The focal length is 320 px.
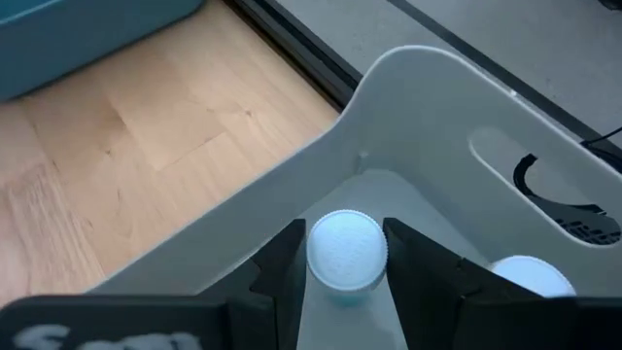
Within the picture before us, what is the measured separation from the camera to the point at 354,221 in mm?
100

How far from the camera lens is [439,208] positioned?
16.7cm

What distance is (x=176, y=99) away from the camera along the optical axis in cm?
20.8

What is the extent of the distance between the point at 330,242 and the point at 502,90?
0.078 m

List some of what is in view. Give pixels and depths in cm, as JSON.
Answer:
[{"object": "small bottle", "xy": [346, 254], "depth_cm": 9.7}]

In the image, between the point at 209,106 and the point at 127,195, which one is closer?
the point at 127,195

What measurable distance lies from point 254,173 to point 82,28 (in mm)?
139

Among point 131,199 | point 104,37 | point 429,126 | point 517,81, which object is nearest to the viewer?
point 429,126

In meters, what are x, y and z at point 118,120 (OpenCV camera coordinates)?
(-0.125, -0.036, 0.201)

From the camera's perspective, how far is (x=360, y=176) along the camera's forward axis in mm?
178

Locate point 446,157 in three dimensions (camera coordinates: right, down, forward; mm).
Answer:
(61, -8, 142)

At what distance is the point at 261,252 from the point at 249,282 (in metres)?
0.016

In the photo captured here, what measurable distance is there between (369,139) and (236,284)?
108 millimetres

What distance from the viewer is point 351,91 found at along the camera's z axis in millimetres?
188

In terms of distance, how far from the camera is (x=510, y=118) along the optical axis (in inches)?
4.30

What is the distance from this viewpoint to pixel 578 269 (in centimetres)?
11.6

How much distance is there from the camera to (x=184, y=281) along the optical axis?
133 millimetres
